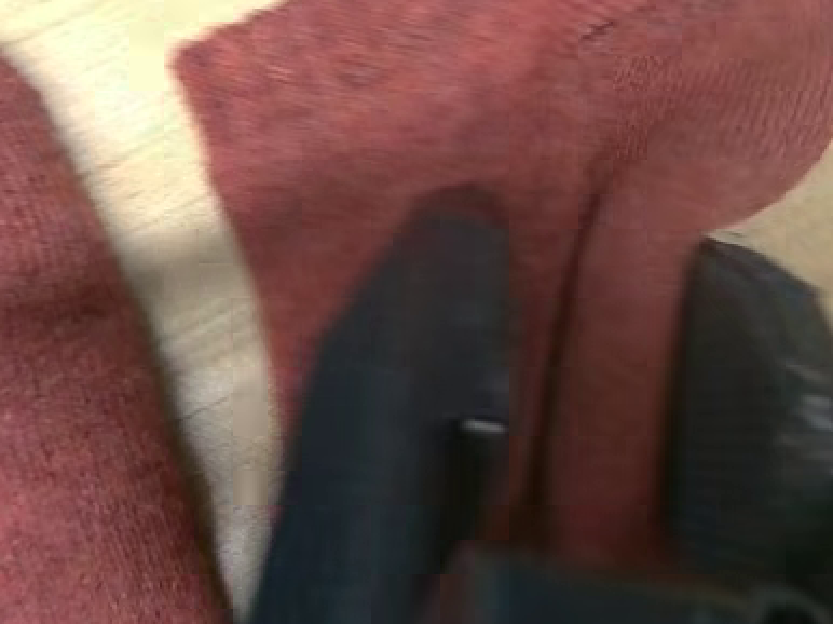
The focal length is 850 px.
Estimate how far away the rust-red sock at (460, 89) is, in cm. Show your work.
True size ≈ 6.7 cm
Endpoints: (269, 10), (753, 210)
Size in the image = √((753 − 269)² + (210 − 10)²) = 524 px
Distance = focal length × true size ÷ size in the image = 850 × 6.7 ÷ 524 = 10.9 cm
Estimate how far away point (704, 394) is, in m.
0.08
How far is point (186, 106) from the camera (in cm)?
10.8
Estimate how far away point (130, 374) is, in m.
0.09
